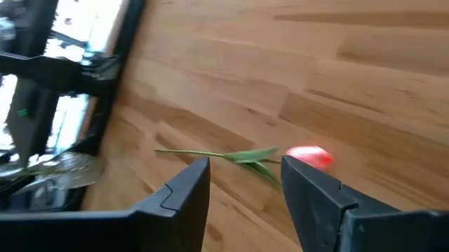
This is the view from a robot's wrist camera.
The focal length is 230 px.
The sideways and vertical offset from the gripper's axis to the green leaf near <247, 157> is 1 inch right and 4 inches down.
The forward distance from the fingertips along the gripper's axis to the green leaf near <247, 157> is 7 inches.
